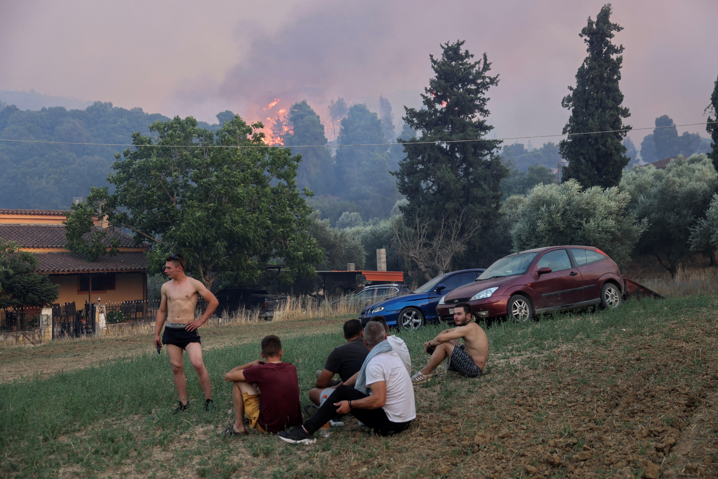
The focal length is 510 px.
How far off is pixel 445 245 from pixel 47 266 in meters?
23.6

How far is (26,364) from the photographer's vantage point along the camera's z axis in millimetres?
11961

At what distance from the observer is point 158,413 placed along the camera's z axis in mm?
5852

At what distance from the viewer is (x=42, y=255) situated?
26.3 metres

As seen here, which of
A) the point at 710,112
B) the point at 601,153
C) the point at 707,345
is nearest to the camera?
the point at 707,345

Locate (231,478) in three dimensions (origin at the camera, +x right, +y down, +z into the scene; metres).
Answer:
(-1.06, 1.99, 4.21)

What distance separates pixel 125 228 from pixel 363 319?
2387 cm

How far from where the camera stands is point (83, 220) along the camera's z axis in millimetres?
25031

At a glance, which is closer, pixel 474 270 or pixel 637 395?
pixel 637 395

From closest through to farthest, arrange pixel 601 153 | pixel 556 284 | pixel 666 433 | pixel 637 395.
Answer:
pixel 666 433, pixel 637 395, pixel 556 284, pixel 601 153

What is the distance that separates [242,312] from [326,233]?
17.5 m

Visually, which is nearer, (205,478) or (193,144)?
(205,478)

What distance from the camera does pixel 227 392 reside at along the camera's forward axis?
22.3ft

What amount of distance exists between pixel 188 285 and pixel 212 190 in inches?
762

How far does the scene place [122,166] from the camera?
27.7 metres

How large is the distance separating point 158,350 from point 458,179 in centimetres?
3211

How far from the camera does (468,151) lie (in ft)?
120

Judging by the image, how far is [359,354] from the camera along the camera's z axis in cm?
535

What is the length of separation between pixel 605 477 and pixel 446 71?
37.8 meters

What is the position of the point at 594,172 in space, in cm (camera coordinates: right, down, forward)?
(1326, -378, 2848)

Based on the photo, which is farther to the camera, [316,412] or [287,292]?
[287,292]

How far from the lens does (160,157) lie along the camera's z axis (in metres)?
27.3

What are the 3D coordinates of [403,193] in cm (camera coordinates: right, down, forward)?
(344, -358, 3922)
